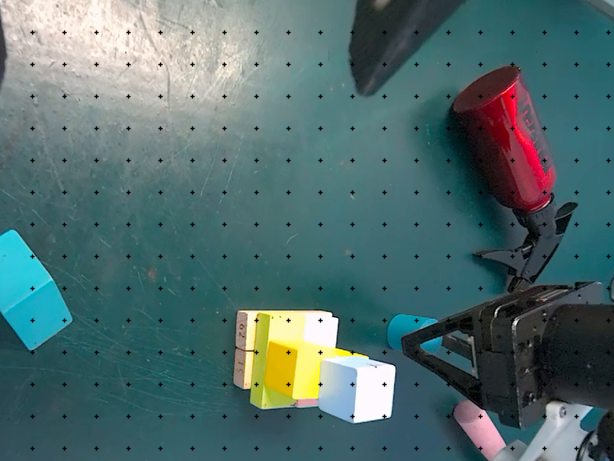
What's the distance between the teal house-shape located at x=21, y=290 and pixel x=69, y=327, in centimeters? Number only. 4.5
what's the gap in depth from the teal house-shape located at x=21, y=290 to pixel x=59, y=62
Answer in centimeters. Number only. 4.4
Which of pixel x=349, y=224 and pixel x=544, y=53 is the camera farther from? pixel x=544, y=53
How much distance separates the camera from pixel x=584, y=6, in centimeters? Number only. 57.7
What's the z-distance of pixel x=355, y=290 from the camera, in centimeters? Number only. 36.9
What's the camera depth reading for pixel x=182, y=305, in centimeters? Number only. 26.7
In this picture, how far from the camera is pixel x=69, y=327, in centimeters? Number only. 21.9
